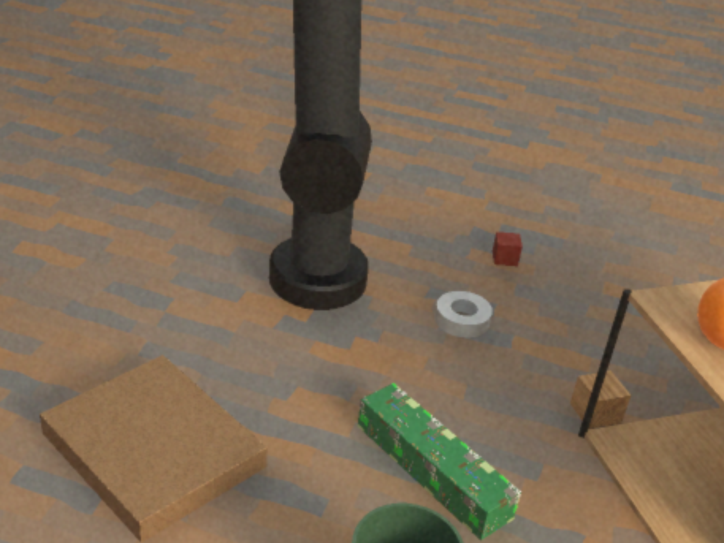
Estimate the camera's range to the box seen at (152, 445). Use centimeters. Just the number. 88.3
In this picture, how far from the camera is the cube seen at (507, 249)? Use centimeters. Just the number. 121.9
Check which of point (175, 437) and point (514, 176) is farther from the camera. point (514, 176)
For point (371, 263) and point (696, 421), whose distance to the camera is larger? point (371, 263)
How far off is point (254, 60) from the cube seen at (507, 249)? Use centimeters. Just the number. 70.2
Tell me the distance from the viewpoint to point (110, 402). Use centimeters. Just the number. 92.4
